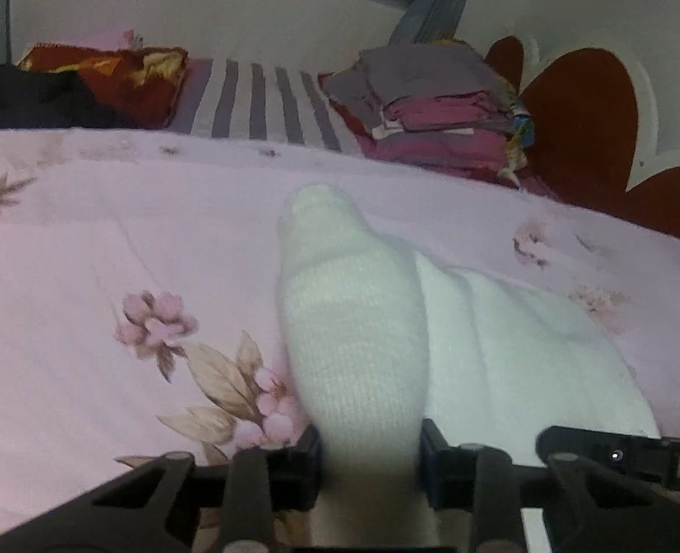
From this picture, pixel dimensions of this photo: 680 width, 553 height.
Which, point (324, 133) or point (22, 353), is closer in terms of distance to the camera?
point (22, 353)

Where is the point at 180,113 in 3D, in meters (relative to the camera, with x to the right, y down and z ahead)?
(-0.458, -0.474, 1.118)

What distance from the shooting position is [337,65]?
1.766m

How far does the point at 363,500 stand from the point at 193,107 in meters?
1.272

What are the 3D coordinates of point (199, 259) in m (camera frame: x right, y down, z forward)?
(-0.102, -0.014, 0.303)

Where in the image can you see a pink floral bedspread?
(67, 293)

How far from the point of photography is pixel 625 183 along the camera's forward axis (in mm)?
1093

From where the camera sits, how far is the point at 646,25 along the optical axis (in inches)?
40.04

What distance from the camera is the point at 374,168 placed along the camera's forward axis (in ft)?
1.600

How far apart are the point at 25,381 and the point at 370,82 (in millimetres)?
1496

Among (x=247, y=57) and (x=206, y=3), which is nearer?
(x=206, y=3)

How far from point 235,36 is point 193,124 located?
2.532 ft

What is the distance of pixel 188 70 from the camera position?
141.5cm

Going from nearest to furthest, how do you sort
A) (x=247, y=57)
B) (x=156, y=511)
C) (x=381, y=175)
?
(x=156, y=511) → (x=381, y=175) → (x=247, y=57)

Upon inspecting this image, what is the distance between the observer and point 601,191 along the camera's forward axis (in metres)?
1.183

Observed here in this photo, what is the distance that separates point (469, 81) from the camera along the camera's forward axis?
4.367 feet

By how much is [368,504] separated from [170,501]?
3.18 inches

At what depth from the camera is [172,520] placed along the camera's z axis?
0.218 ft
